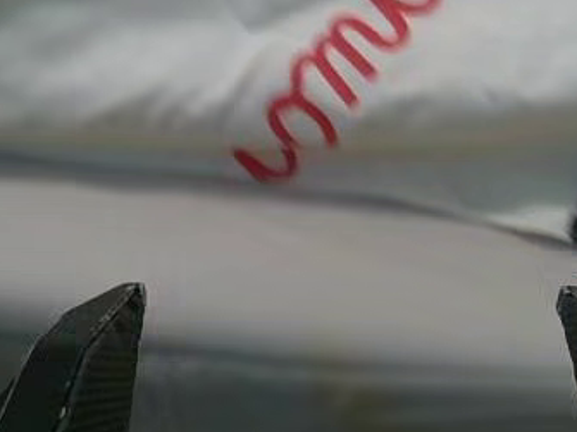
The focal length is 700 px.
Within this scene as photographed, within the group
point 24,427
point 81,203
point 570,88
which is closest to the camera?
point 24,427

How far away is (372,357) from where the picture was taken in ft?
0.769

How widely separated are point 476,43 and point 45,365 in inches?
6.29

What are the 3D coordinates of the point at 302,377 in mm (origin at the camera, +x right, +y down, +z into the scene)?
(4, 55, 241)

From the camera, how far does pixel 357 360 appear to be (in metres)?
0.235

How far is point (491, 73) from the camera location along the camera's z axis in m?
0.204

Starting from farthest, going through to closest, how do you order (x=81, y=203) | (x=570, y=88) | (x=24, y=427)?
(x=81, y=203) > (x=570, y=88) > (x=24, y=427)

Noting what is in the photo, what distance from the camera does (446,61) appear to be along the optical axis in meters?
0.206

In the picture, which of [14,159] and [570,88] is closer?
[570,88]

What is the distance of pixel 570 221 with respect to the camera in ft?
0.712

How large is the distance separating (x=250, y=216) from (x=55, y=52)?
0.269 feet

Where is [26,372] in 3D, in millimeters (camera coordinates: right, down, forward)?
(-30, 18, 82)

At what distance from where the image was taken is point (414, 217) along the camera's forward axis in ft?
0.787

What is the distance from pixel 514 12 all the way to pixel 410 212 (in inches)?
2.85

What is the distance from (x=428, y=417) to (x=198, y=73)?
133 millimetres

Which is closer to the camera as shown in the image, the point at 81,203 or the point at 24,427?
the point at 24,427

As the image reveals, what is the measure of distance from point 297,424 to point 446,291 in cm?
7.1

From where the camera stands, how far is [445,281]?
233 mm

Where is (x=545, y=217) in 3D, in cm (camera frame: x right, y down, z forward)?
(7.9, 0.1, 22.0)

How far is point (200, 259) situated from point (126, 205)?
35 mm

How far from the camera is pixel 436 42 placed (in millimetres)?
205

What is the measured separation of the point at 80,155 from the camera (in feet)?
0.825

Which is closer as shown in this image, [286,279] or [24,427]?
[24,427]
